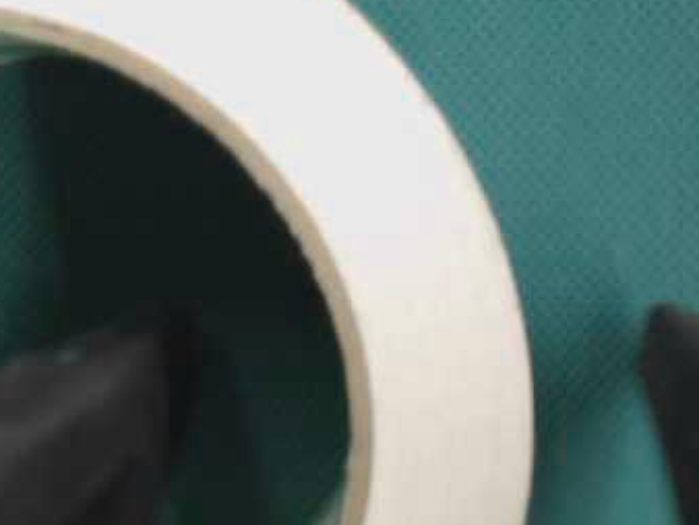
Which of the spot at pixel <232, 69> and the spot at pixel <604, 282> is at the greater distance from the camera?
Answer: The farther one is the spot at pixel <604, 282>.
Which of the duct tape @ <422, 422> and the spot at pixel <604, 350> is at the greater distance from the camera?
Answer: The farther one is the spot at pixel <604, 350>.
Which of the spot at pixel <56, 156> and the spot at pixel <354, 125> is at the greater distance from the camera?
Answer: The farther one is the spot at pixel <56, 156>.
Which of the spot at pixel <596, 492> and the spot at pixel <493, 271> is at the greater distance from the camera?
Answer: The farther one is the spot at pixel <596, 492>.
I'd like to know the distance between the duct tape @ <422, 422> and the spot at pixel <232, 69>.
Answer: That's roughly 1.4 inches.
